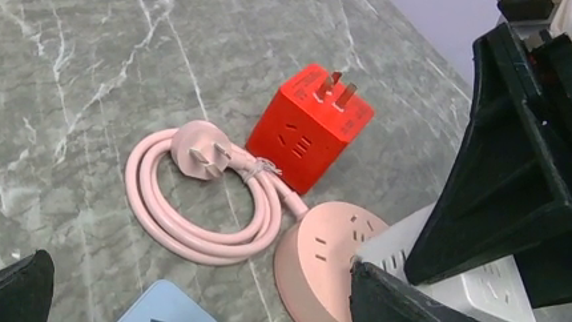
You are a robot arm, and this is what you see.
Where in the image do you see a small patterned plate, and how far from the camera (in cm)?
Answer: Not in frame.
Tell me how wide the plug at [309, 129] is. I need it in cm. Number only.
Answer: 7.8
